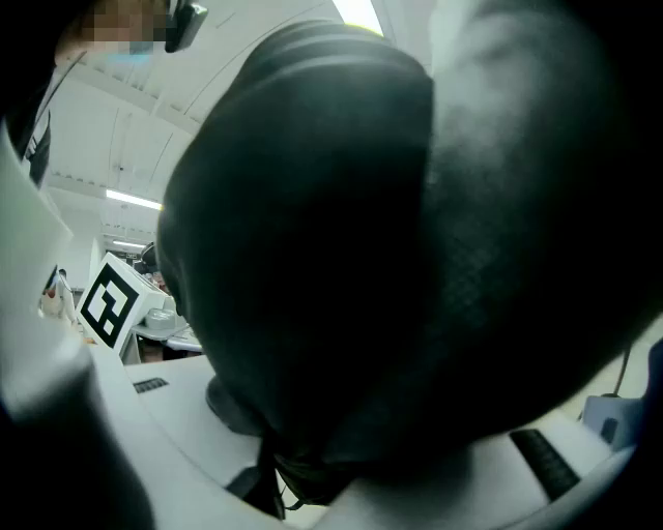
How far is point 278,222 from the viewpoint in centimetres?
9.8

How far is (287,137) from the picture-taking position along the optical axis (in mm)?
81
